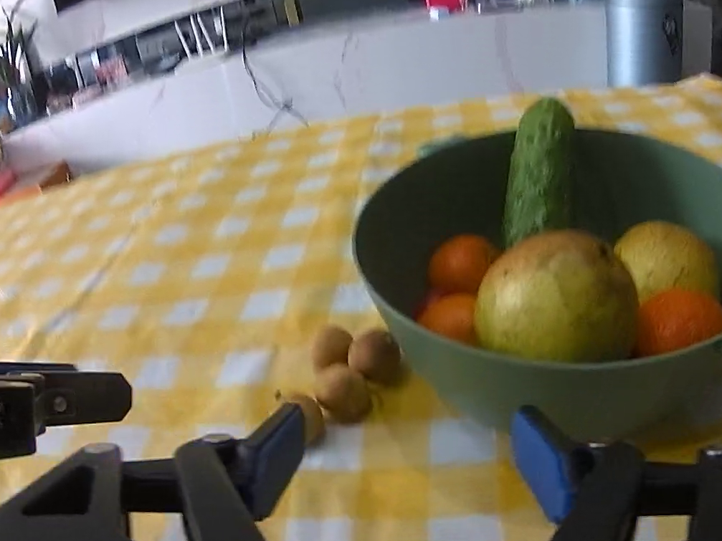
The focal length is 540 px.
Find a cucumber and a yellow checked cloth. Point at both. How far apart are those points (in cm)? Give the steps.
Cucumber: pixel (538, 194), depth ≈ 26.4 cm
Yellow checked cloth: pixel (192, 275), depth ≈ 39.1 cm
Difference across the image ≈ 23.5 cm
Depth difference = 39.1 − 26.4 = 12.7 cm
Total distance = √(difference across the image² + depth difference²) = √(23.5² + 12.7²) = 26.7 cm
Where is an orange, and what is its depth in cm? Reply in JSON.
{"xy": [677, 317], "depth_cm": 18.6}
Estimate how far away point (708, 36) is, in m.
1.519
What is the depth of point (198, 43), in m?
1.772
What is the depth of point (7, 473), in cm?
25.2
